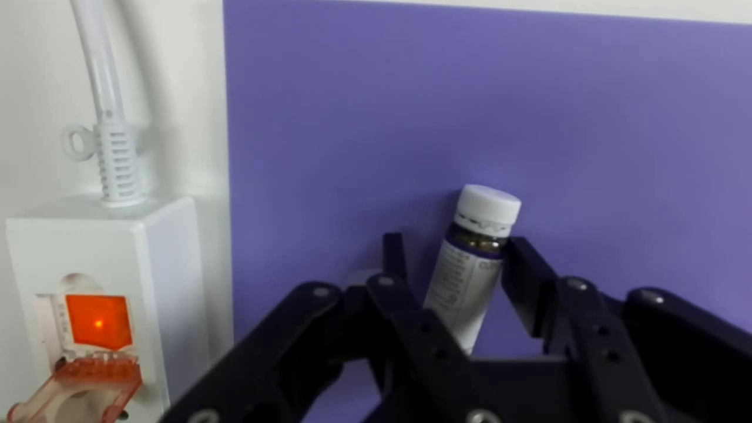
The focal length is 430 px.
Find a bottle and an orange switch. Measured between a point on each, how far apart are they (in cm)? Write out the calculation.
Bottle: at (468, 265), depth ≈ 15.8 cm
Orange switch: at (97, 312), depth ≈ 15.3 cm
Difference across the image ≈ 13.3 cm
Depth difference = 15.8 - 15.3 = 0.5 cm
Straight-line distance = √(difference across the image² + depth difference²) = √(13.3² + 0.5²) = 13.3 cm
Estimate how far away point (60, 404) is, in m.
0.15
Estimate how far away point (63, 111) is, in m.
0.17
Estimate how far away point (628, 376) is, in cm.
8.1
